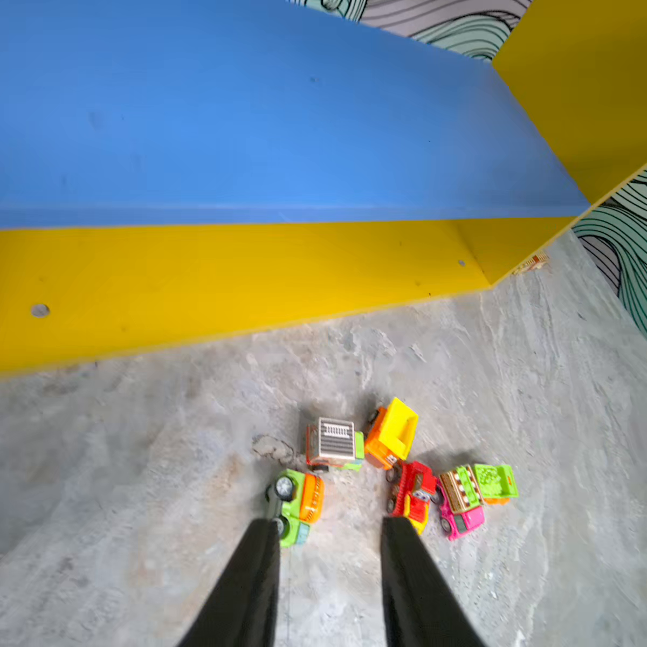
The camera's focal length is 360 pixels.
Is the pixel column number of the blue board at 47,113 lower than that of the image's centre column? Yes
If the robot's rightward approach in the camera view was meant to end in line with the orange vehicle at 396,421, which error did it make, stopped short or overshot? Stopped short
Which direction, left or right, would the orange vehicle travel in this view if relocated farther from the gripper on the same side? Right
